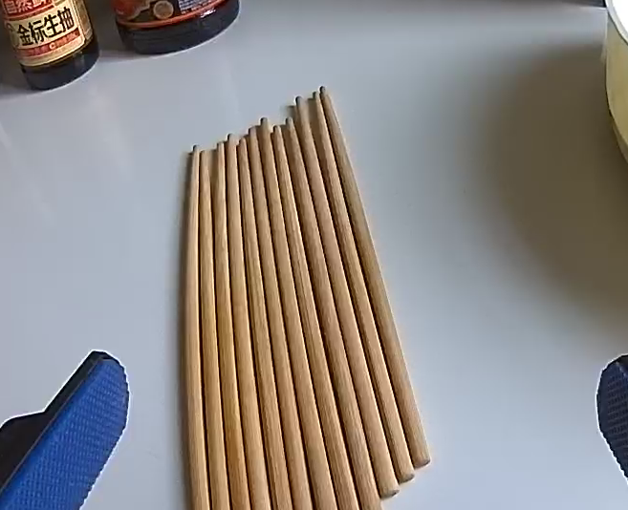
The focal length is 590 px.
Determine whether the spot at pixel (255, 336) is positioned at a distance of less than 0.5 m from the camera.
yes
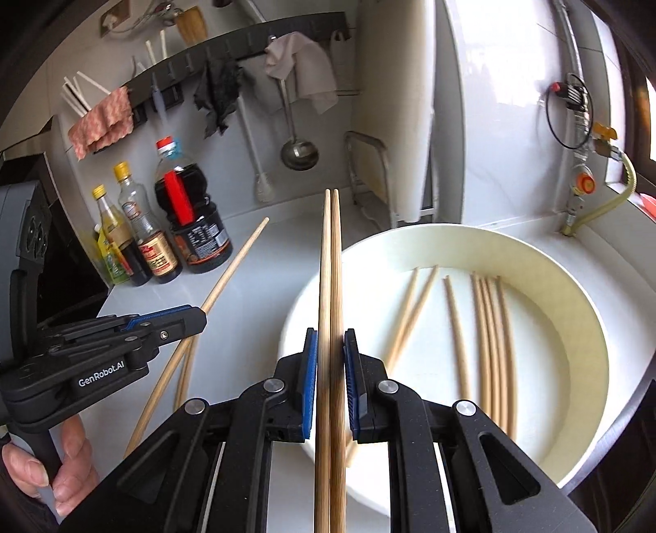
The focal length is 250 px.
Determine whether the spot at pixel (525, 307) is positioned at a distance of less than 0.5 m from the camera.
yes
